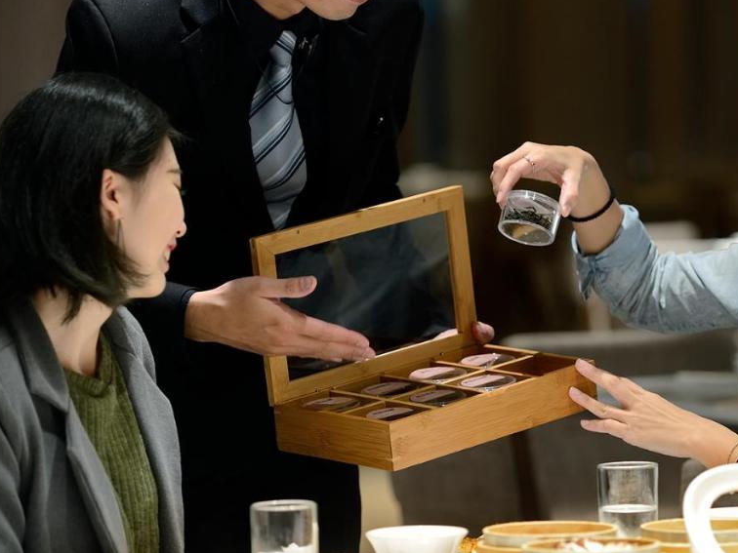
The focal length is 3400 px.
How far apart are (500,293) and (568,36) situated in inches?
59.0

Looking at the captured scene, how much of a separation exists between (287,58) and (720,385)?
345 centimetres

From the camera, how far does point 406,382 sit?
17.9 ft

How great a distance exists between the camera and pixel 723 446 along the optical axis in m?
5.17

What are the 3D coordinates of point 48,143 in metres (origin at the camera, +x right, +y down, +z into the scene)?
(-0.41, -0.17, 4.39)

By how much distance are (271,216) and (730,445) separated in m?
0.92

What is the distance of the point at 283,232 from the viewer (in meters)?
5.25

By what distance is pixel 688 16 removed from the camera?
1896cm

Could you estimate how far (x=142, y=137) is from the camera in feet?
14.9

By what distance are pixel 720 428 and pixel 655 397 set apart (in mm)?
125

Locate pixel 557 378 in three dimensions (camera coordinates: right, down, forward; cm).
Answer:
(29, 16, 526)

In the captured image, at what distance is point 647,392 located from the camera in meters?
5.25

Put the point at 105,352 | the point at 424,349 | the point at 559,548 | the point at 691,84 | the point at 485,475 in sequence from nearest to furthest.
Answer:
the point at 559,548 < the point at 105,352 < the point at 424,349 < the point at 485,475 < the point at 691,84

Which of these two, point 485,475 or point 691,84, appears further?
point 691,84

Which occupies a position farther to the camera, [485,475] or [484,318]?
[484,318]

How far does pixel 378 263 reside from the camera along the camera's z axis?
5553 millimetres

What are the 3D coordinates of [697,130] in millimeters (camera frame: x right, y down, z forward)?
(1857, -828, 19183)

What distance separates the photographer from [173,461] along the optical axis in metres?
4.80

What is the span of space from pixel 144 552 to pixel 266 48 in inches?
43.9

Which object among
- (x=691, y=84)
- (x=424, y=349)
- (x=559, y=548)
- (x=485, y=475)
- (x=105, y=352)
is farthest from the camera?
(x=691, y=84)

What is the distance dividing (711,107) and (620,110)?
0.53 meters

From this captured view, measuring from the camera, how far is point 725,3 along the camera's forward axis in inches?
742

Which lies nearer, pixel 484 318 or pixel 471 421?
pixel 471 421
